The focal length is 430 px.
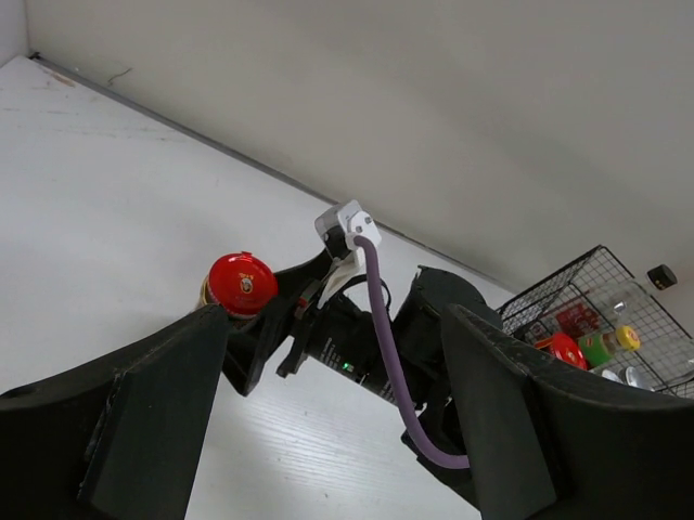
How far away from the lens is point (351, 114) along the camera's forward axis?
2.040 ft

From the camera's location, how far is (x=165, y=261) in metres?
0.51

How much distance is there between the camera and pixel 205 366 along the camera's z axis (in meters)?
0.13

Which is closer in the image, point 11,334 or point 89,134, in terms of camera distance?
point 11,334

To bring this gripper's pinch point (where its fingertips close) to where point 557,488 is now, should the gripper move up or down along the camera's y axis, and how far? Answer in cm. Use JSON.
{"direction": "down", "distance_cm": 2.0}

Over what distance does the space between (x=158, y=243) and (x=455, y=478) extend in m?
0.42

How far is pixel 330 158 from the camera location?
0.68 meters

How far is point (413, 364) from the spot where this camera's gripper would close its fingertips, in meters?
0.18

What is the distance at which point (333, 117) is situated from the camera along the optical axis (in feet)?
2.06

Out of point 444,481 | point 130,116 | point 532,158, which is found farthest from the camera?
point 532,158

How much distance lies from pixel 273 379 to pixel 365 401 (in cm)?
12.8

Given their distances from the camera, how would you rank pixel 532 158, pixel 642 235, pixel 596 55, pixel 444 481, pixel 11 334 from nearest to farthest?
pixel 444 481 < pixel 11 334 < pixel 596 55 < pixel 532 158 < pixel 642 235

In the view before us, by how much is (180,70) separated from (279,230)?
0.26m

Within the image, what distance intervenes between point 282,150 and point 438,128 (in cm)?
24.4

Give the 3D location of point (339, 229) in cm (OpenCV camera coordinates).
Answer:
(-0.7, -2.7, 30.5)

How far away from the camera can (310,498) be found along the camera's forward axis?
0.45 meters

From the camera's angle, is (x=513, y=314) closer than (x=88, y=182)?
No

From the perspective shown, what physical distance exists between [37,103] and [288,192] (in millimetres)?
346

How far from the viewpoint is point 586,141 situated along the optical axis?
2.095 ft

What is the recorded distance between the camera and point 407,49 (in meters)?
0.55

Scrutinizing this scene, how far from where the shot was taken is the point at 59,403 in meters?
0.07

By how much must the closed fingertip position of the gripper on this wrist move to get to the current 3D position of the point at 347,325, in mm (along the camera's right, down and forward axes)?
(4, 31, 188)

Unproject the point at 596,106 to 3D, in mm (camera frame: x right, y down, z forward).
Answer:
(350, -226, 595)

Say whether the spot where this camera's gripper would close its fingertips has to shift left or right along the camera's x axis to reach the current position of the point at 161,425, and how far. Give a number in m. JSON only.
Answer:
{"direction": "left", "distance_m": 0.038}

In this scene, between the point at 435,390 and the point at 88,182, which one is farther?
the point at 88,182

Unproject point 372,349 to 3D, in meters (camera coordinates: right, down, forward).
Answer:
(0.018, 0.065, 0.334)

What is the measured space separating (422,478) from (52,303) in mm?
464
